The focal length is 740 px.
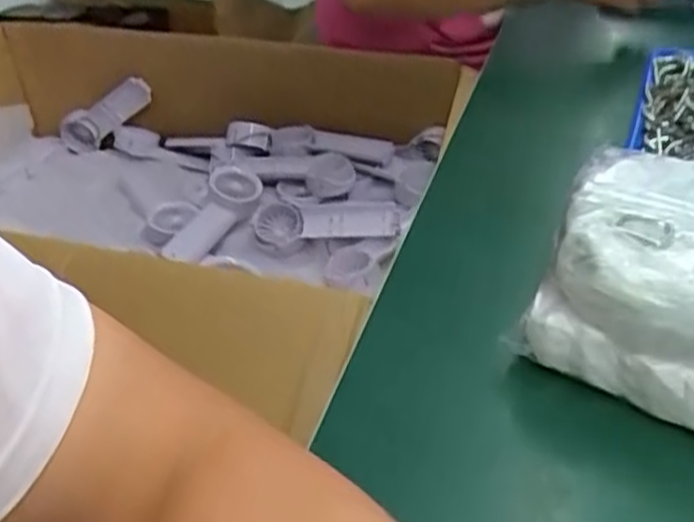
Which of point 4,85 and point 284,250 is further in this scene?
point 4,85

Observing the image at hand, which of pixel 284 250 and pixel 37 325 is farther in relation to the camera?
pixel 284 250

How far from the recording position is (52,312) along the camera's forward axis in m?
0.29

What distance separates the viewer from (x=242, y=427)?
322 mm

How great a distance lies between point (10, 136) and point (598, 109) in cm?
79.6

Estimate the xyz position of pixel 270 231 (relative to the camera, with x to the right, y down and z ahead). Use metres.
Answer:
(-0.093, -0.036, 0.903)

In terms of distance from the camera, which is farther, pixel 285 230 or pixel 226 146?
pixel 226 146

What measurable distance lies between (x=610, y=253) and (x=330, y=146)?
58.5 centimetres

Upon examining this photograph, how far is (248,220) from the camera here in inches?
36.20

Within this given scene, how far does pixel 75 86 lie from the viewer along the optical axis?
3.499ft

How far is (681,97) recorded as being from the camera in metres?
0.61

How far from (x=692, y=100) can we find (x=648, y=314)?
28.4 cm

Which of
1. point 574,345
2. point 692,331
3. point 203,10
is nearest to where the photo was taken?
point 692,331

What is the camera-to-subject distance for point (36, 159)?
1.04 metres

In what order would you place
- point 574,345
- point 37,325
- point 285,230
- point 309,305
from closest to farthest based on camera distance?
point 37,325 → point 574,345 → point 309,305 → point 285,230

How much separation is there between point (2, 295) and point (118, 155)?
80.4 cm

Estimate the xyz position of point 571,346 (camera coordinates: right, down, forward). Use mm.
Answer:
(131, 50, 433)

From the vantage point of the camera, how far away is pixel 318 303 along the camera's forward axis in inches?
21.06

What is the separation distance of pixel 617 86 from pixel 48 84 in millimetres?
801

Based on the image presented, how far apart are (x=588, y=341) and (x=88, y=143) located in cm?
85.7

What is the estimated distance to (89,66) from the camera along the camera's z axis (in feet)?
3.43

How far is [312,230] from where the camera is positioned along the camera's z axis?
855mm

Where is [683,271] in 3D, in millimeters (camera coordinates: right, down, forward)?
(178, 6, 394)
